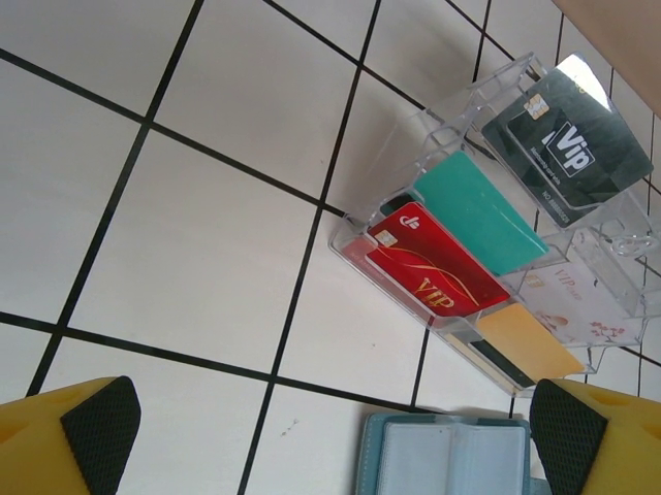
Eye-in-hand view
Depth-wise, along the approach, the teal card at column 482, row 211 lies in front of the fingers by 13.5 cm.
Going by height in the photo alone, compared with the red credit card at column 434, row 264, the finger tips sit lower.
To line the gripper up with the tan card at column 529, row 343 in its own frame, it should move 12.9 cm to the right and 10.0 cm down.
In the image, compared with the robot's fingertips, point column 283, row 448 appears lower.
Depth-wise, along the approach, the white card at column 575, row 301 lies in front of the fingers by 14.0 cm.
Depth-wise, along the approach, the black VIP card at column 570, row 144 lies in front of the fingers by 14.6 cm.
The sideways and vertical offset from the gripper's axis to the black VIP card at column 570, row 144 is 12.4 cm to the right and 2.7 cm up.
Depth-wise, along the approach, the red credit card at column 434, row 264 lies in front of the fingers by 13.5 cm.
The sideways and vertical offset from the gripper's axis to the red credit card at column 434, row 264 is 5.8 cm to the right and 3.8 cm down.
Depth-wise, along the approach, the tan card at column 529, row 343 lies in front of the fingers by 14.2 cm.
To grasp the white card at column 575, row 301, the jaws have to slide right.
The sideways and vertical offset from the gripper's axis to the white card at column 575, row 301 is 14.9 cm to the right and 6.6 cm down.
